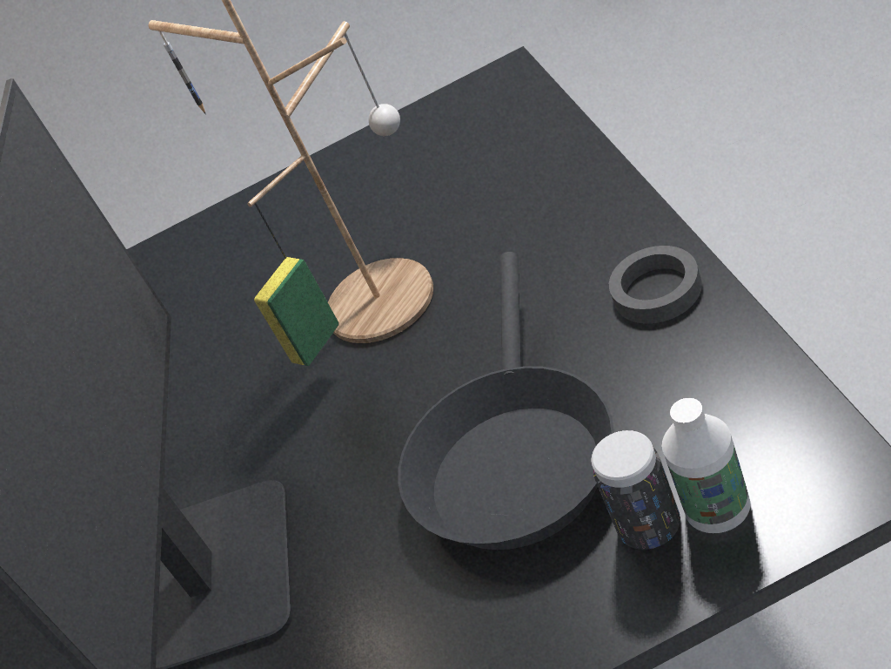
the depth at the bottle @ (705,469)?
4.1 ft
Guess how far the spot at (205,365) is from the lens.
5.8 ft
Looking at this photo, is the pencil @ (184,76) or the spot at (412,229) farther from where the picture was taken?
The spot at (412,229)
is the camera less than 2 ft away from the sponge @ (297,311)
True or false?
False
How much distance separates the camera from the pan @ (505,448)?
4.9 ft
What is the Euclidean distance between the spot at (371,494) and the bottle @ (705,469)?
1.4 ft
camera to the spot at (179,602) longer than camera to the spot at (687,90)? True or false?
False
